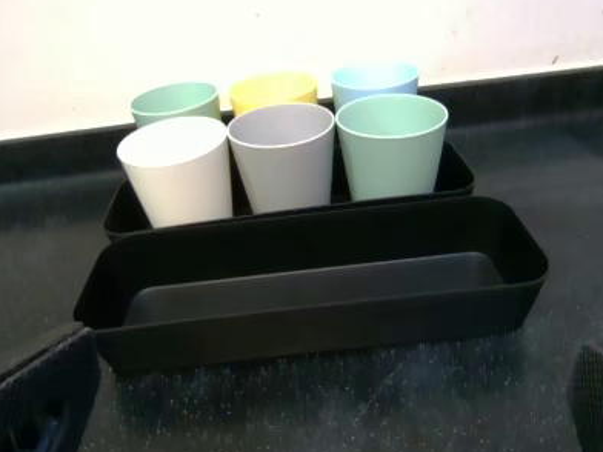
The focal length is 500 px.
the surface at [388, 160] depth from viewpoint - 314 millimeters.
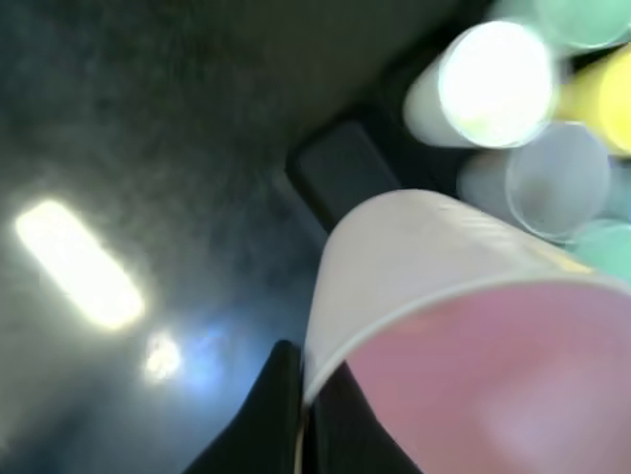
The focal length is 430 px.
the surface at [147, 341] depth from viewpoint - 317 millimeters.
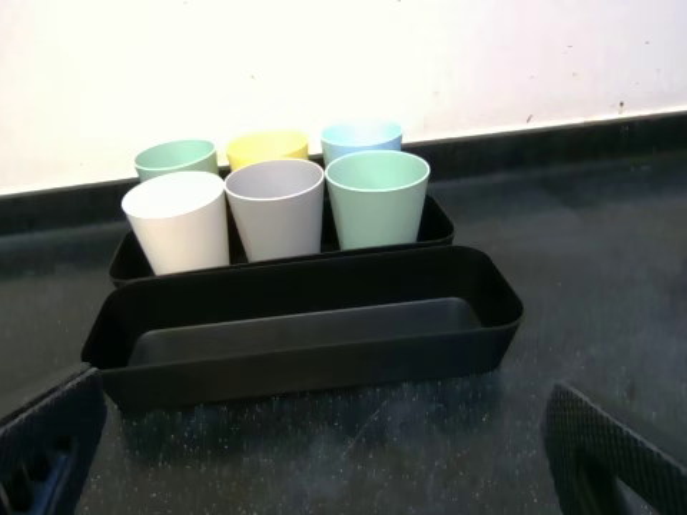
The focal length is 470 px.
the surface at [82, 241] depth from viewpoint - 453 millimeters.
